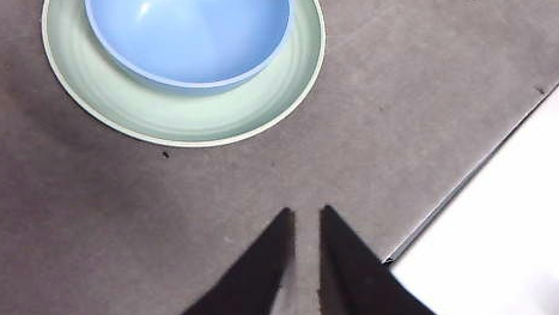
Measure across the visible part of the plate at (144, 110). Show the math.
Physical size: about 20.3 cm
Edges: (42, 30), (323, 30)
Size in pixels = 323 - 42 = 281 px
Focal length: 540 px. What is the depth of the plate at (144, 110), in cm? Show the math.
Distance = focal length * physical size / size in pixels = 540 * 20.3 / 281 = 39.0 cm
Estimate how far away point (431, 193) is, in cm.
40.5
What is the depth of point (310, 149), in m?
0.401
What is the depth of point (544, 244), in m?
0.404
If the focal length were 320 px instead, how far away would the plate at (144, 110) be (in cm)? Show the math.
Distance = focal length * physical size / size in pixels = 320 * 20.3 / 281 = 23.1 cm
